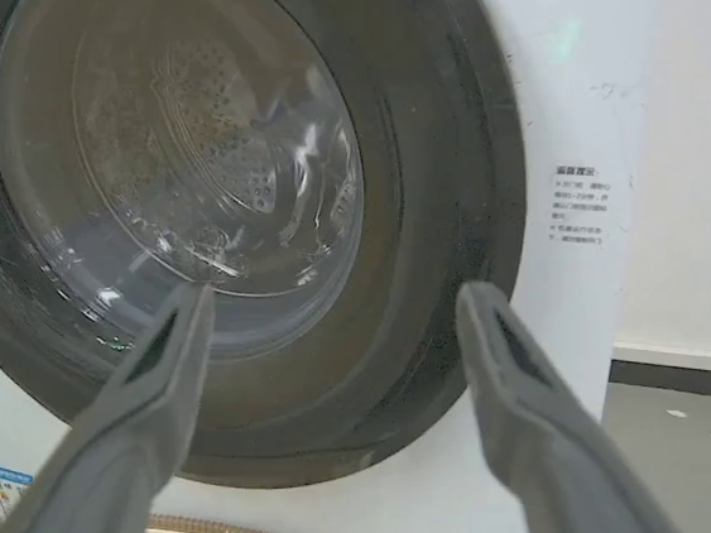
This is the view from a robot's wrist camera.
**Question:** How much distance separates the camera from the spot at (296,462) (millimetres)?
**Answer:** Maybe 462 mm.

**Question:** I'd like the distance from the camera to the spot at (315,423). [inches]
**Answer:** Maybe 17.7 in.

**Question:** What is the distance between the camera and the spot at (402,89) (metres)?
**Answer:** About 0.337 m from the camera.

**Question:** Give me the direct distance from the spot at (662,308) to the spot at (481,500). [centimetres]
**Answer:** I get 52.7 cm.

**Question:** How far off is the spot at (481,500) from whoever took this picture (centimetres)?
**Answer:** 47.5 cm from the camera.

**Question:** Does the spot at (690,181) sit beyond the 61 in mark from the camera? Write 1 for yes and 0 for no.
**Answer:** 0

